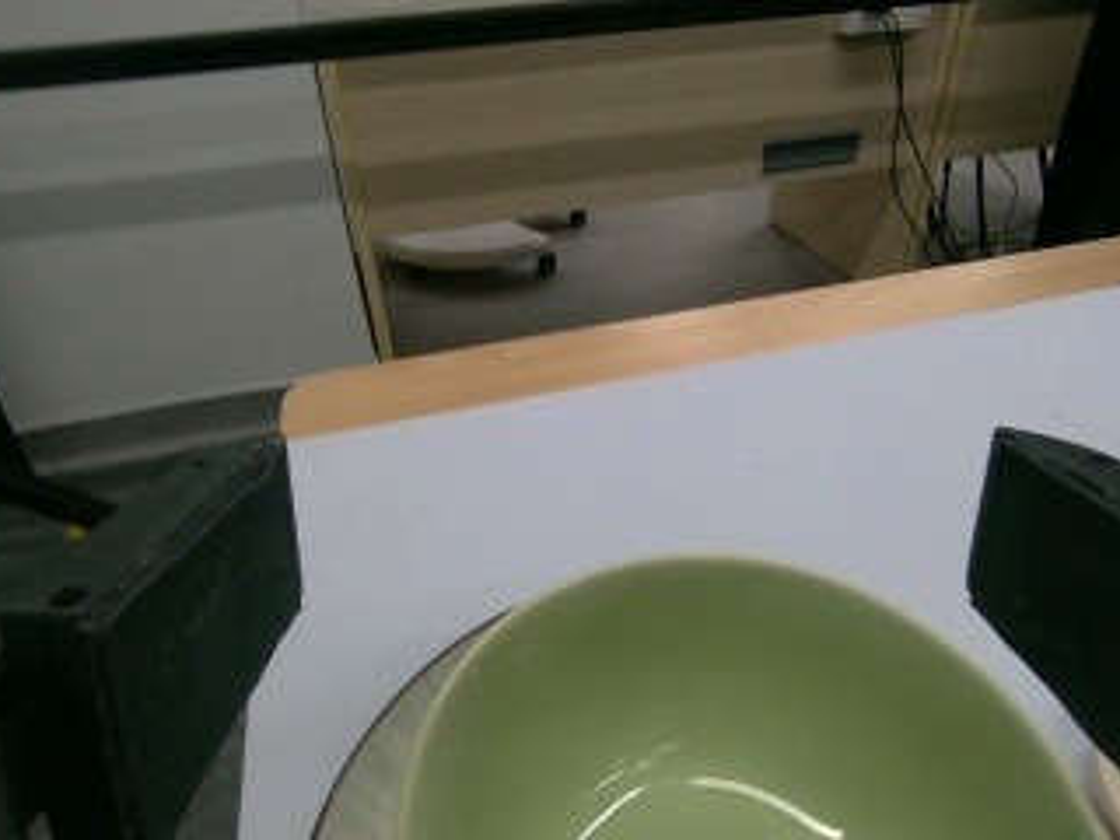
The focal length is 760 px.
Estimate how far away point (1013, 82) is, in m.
1.467
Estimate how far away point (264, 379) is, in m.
1.364
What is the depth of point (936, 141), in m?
1.498
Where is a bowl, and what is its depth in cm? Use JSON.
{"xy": [740, 719], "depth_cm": 19.3}
